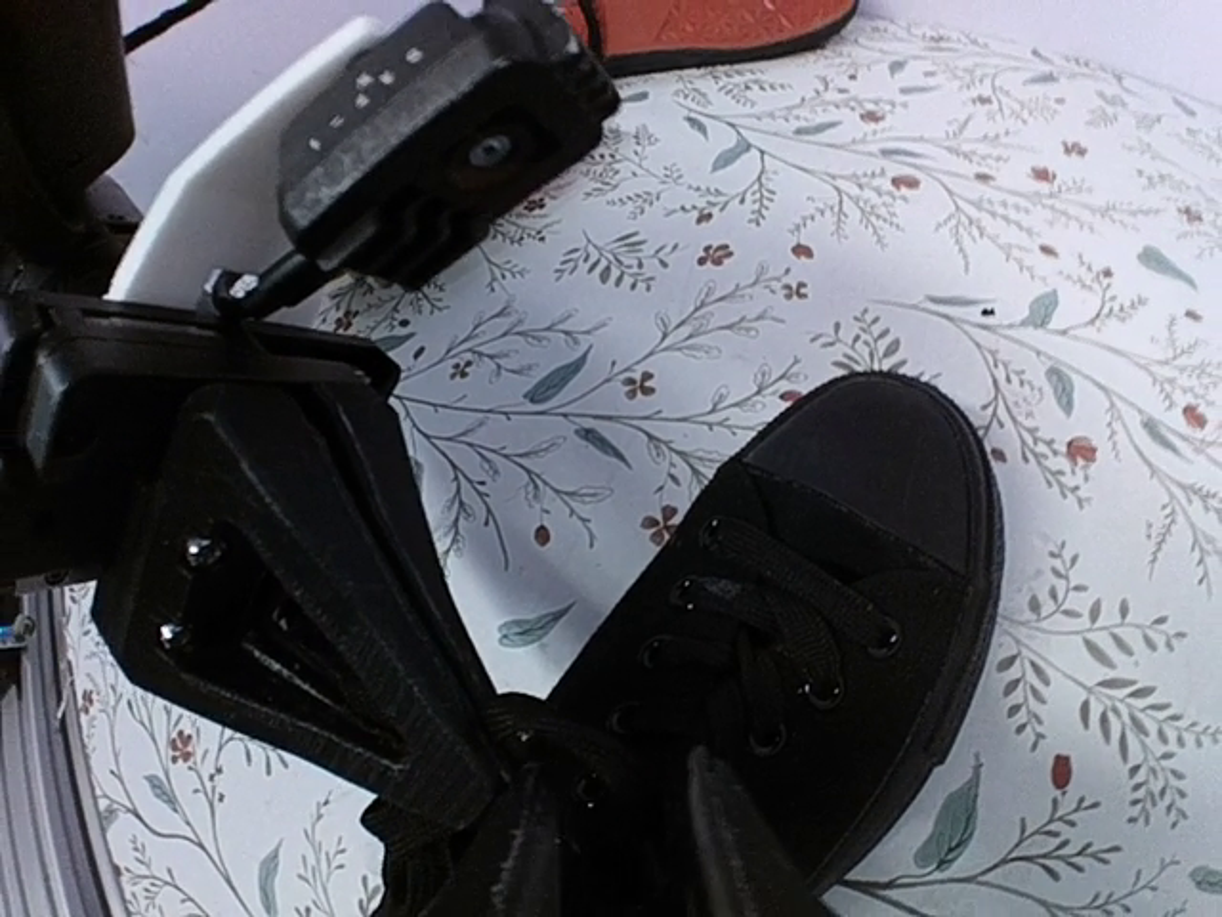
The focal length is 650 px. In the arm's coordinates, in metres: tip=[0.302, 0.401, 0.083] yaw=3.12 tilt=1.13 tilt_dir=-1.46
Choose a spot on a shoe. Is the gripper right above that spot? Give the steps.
Shoe: pixel (804, 635)
Spot straight below the gripper: (649, 801)
Error right in the picture ≈ 0.032 m
Error up in the picture ≈ 0.033 m
Picture right, in the arm's axes = (cos(yaw), sin(yaw)) = (cos(3.12), sin(3.12)) = (-1.000, 0.022)
Picture up, in the arm's axes = (-sin(yaw), cos(yaw)) = (-0.022, -1.000)
Move = error right × picture right + error up × picture up = 0.032 × (-1.000, 0.022) + 0.033 × (-0.022, -1.000) = (-0.033, -0.032) m
Goal = tip + move = (0.302, 0.401) + (-0.033, -0.032) = (0.269, 0.369) m
Distance to move = √((-0.033)² + (-0.032)²) = 0.046 m
Lined up (within 0.02 m)? 0.046 ≥ 0.02, so no
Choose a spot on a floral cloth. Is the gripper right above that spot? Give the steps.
Floral cloth: pixel (961, 211)
Spot straight below the gripper: (649, 801)
Error right in the picture ≈ 0.147 m
Error up in the picture ≈ 0.224 m
Picture right, in the arm's axes = (cos(yaw), sin(yaw)) = (cos(3.12), sin(3.12)) = (-1.000, 0.022)
Picture up, in the arm's axes = (-sin(yaw), cos(yaw)) = (-0.022, -1.000)
Move = error right × picture right + error up × picture up = 0.147 × (-1.000, 0.022) + 0.224 × (-0.022, -1.000) = (-0.152, -0.221) m
Goal = tip + move = (0.302, 0.401) + (-0.152, -0.221) = (0.150, 0.180) m
Distance to move = √((-0.152)² + (-0.221)²) = 0.268 m
Lined up (within 0.02 m)? 0.268 ≥ 0.02, so no
